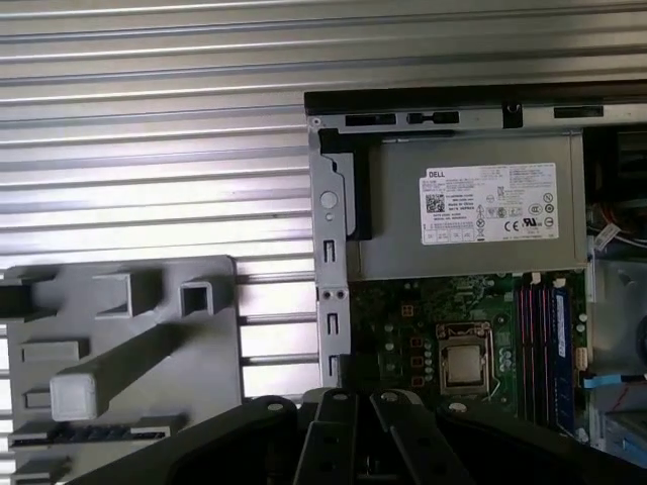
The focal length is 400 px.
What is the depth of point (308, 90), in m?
0.373
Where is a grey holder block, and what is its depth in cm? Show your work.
Position in the image: (140, 287)
Edges: (127, 272), (130, 317)
Size in pixels = sqrt((130 - 127)**2 + (317 - 272)**2) = 45 px
Actual size ~ 3.8 cm
Depth = focal length * actual size / size in pixels = 400 * 3.8 / 45 = 33.8 cm
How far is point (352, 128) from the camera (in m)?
0.212
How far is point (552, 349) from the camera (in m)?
0.360
